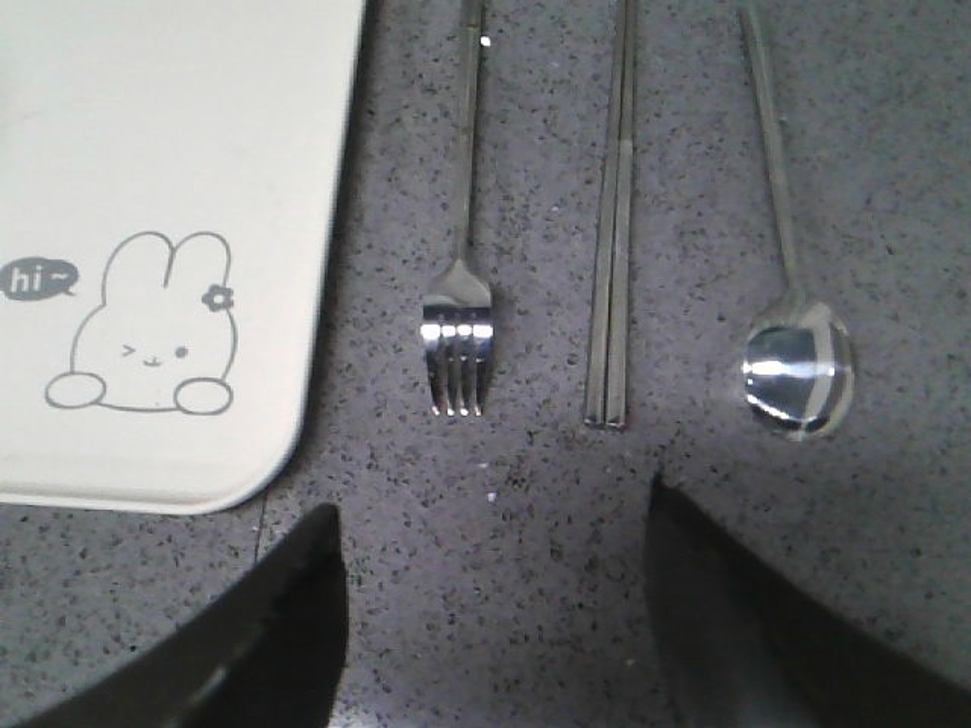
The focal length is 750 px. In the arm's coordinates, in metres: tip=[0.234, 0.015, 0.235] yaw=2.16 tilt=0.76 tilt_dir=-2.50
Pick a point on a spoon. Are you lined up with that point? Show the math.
Spoon: pixel (797, 367)
Spot straight below the gripper: (522, 607)
Error right in the image ≈ 0.096 m
Error up in the image ≈ 0.075 m
Image right, in the arm's axes = (cos(yaw), sin(yaw)) = (cos(2.16), sin(2.16)) = (-0.556, 0.831)
Image up, in the arm's axes = (-sin(yaw), cos(yaw)) = (-0.831, -0.556)
Move = error right · image right + error up · image up = 0.096 · (-0.556, 0.831) + 0.075 · (-0.831, -0.556) = (-0.116, 0.038) m
Goal = tip + move = (0.234, 0.015) + (-0.116, 0.038) = (0.118, 0.053) m
Distance to move = √((-0.116)² + 0.038²) = 0.122 m
Lined up (within 0.02 m)? 0.122 ≥ 0.02, so no
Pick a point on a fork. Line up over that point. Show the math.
Fork: pixel (457, 304)
Spot straight below the gripper: (522, 607)
Error right in the image ≈ -0.018 m
Error up in the image ≈ 0.097 m
Image right, in the arm's axes = (cos(yaw), sin(yaw)) = (cos(2.16), sin(2.16)) = (-0.556, 0.831)
Image up, in the arm's axes = (-sin(yaw), cos(yaw)) = (-0.831, -0.556)
Move = error right · image right + error up · image up = -0.018 · (-0.556, 0.831) + 0.097 · (-0.831, -0.556) = (-0.071, -0.069) m
Goal = tip + move = (0.234, 0.015) + (-0.071, -0.069) = (0.163, -0.054) m
Distance to move = √((-0.071)² + (-0.069)²) = 0.099 m
Lined up before the move (within 0.02 m)? 0.099 ≥ 0.02, so no
